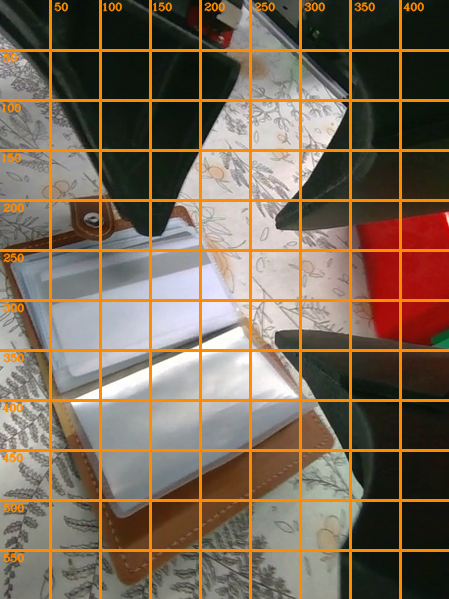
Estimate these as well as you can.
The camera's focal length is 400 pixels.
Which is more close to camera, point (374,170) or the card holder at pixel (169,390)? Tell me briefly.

Point (374,170) is nearer.

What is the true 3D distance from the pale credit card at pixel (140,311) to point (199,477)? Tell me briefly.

They're about 8 cm apart.

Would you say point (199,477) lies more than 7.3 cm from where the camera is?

Yep.

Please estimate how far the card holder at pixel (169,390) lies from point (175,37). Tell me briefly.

Estimated: 14 cm.

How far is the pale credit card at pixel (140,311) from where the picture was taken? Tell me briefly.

Approximately 20 cm.

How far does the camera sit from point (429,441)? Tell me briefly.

6 cm or so.

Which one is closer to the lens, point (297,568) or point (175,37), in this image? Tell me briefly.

That would be point (175,37).

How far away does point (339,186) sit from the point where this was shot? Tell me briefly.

Estimated at 8 cm.

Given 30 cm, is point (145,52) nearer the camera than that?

Yep.

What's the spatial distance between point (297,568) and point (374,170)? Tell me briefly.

roughly 18 cm

